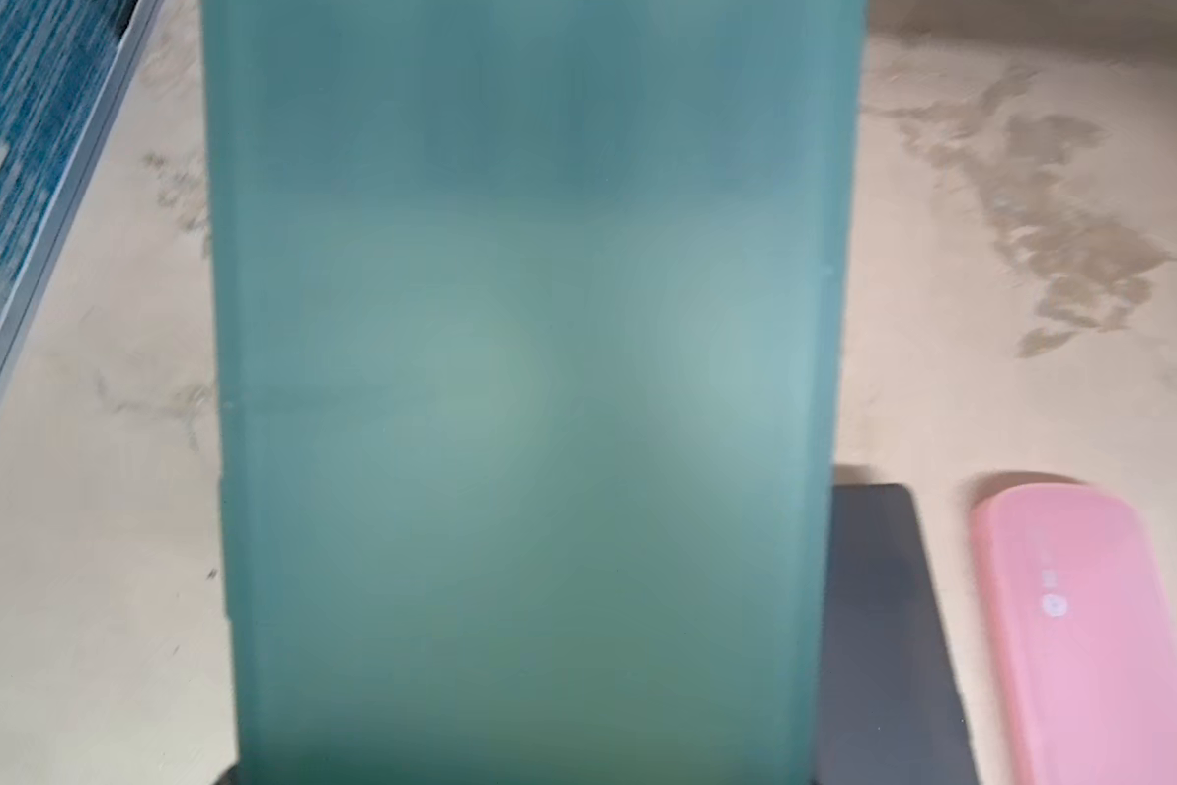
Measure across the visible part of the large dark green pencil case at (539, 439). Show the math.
Physical size: about 6.7 cm
Endpoints: (222, 439), (832, 439)
Size in the image = 832 - 222 = 610 px
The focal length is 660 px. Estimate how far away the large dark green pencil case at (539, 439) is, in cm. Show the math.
Depth = focal length * physical size / size in the image = 660 * 6.7 / 610 = 7.2 cm
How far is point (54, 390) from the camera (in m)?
0.362
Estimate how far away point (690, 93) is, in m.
0.068
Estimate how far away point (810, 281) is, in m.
0.070
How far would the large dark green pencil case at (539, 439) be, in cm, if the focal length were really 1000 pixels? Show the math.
Depth = focal length * physical size / size in the image = 1000 * 6.7 / 610 = 11.0 cm
